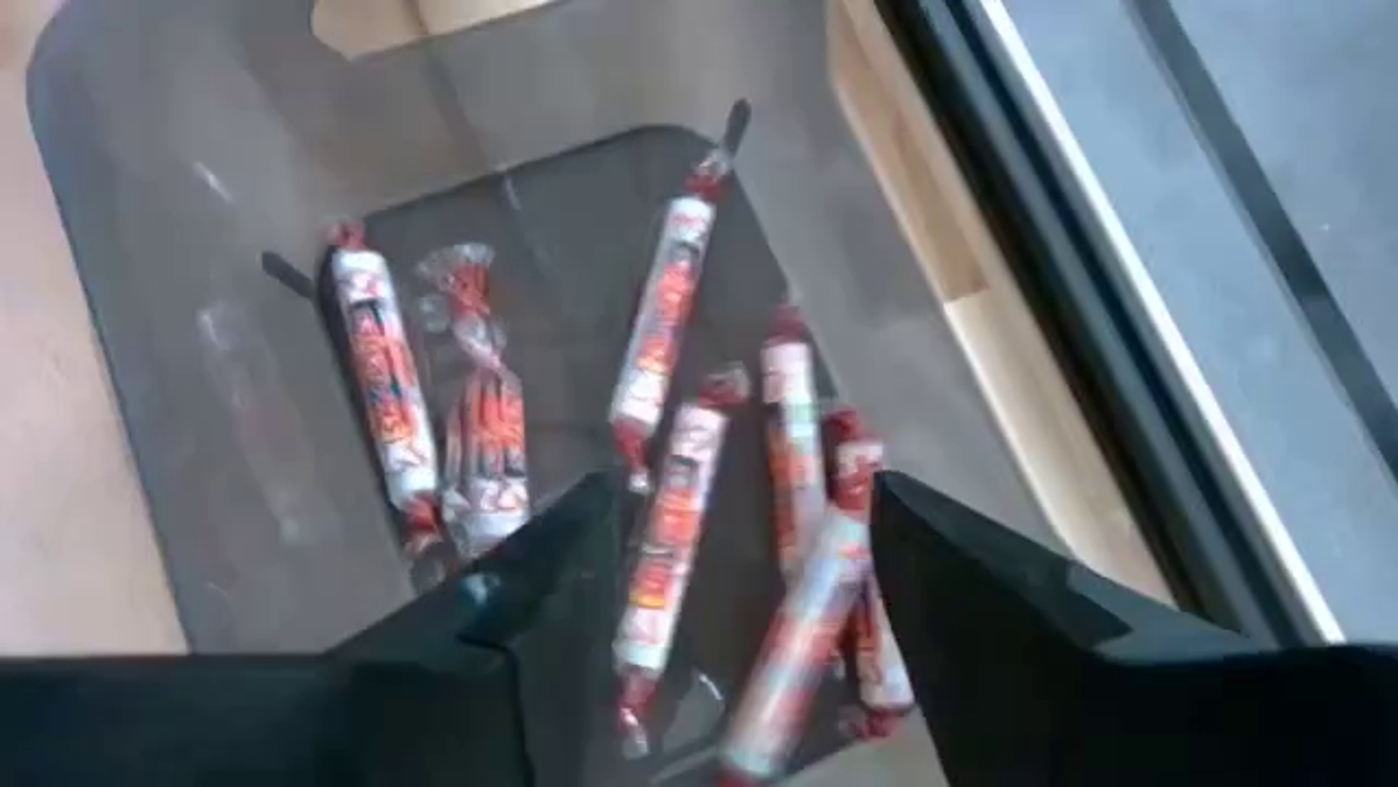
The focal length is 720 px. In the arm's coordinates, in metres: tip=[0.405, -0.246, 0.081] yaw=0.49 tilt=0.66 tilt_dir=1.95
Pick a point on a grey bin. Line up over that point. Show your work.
Grey bin: pixel (261, 197)
Going straight down, the gripper lands at: (708, 549)
Gap right in the picture ≈ -0.123 m
Gap up in the picture ≈ 0.090 m
Picture right, in the arm's axes = (cos(yaw), sin(yaw)) = (cos(0.49), sin(0.49)) = (0.882, 0.471)
Picture up, in the arm's axes = (-sin(yaw), cos(yaw)) = (-0.471, 0.882)
Move = gap right * picture right + gap up * picture up = -0.123 * (0.882, 0.471) + 0.090 * (-0.471, 0.882) = (-0.151, 0.021) m
Target = tip + move = (0.405, -0.246) + (-0.151, 0.021) = (0.254, -0.225) m
Distance to move = sqrt((-0.151)^2 + 0.021^2) = 0.152 m
Lined up before moving (within 0.02 m)? 0.152 >= 0.02, so no
